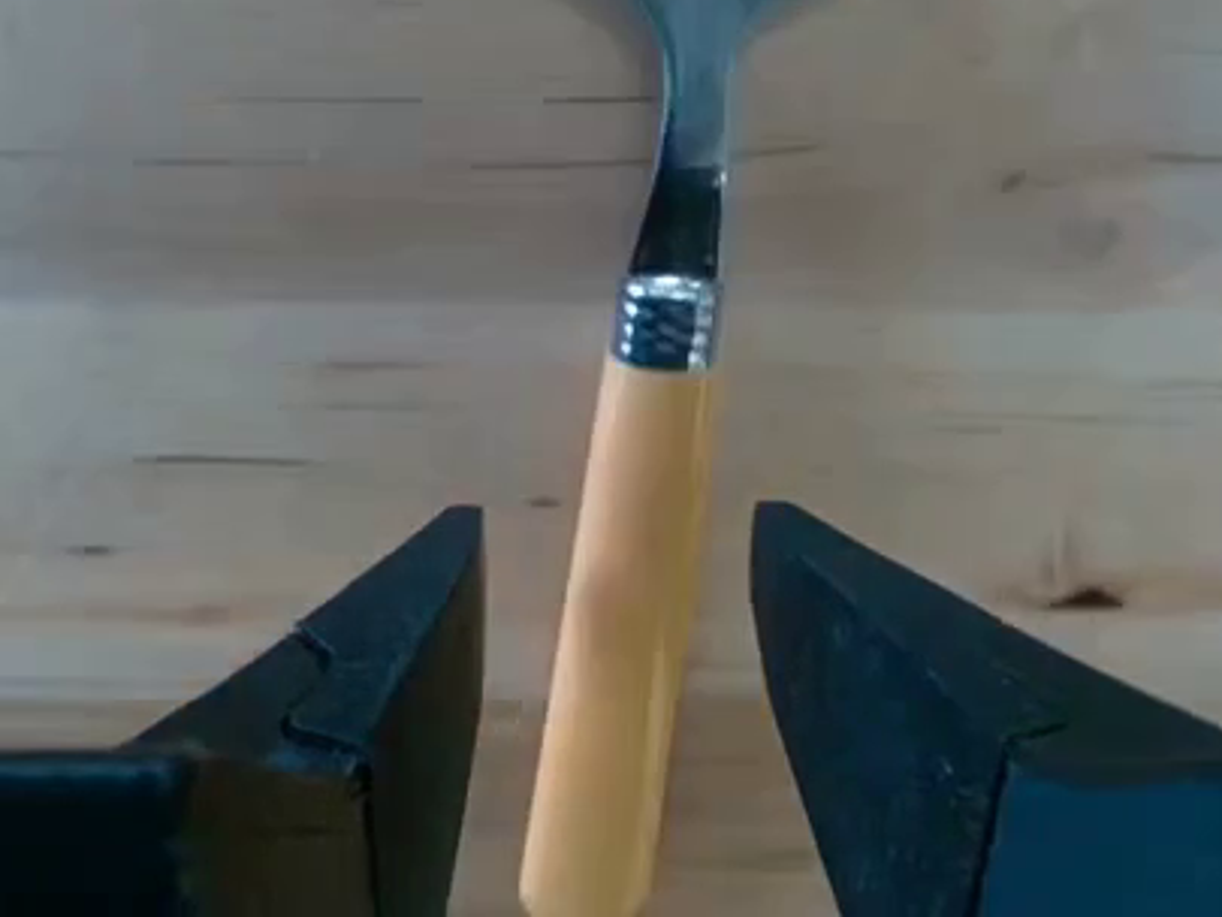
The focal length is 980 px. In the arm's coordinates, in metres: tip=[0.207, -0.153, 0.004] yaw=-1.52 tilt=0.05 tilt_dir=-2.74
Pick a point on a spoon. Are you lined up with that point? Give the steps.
Spoon: pixel (668, 285)
Where the gripper would land: (624, 493)
Gap right in the picture ≈ 0.003 m
Gap up in the picture ≈ 0.026 m
Picture right, in the arm's axes = (cos(yaw), sin(yaw)) = (cos(-1.52), sin(-1.52)) = (0.051, -0.999)
Picture up, in the arm's axes = (-sin(yaw), cos(yaw)) = (0.999, 0.051)
Move = gap right * picture right + gap up * picture up = 0.003 * (0.051, -0.999) + 0.026 * (0.999, 0.051) = (0.026, -0.002) m
Target = tip + move = (0.207, -0.153) + (0.026, -0.002) = (0.233, -0.155) m
Length of the move = sqrt(0.026^2 + (-0.002)^2) = 0.026 m
Lined up (within 0.02 m)? 0.026 >= 0.02, so no
